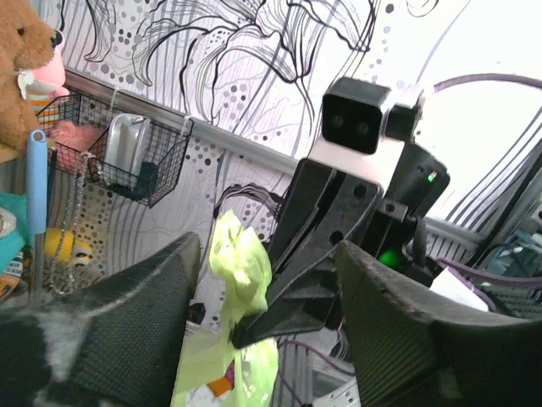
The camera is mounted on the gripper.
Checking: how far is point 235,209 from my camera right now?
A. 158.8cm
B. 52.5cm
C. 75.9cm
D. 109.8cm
C
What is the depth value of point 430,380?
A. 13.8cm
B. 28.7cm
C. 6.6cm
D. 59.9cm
C
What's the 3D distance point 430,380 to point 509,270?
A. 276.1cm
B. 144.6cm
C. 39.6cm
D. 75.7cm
D
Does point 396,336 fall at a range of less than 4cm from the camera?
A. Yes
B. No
B
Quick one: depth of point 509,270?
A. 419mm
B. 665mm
B
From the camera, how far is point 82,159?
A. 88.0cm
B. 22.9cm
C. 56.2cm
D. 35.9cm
C
